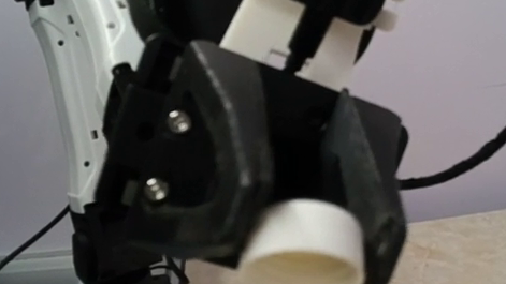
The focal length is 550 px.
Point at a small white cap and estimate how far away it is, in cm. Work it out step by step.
Pixel: (304, 250)
Edges: (247, 248), (363, 250)
Span in the image = sqrt((363 - 247)^2 + (250 - 248)^2) = 116 px
Actual span ≈ 2.3 cm
Distance from the camera = focal length * actual span / span in the image = 550 * 2.3 / 116 = 10.9 cm
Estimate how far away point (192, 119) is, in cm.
15.5
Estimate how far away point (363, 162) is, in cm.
13.5
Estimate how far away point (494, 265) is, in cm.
62.0
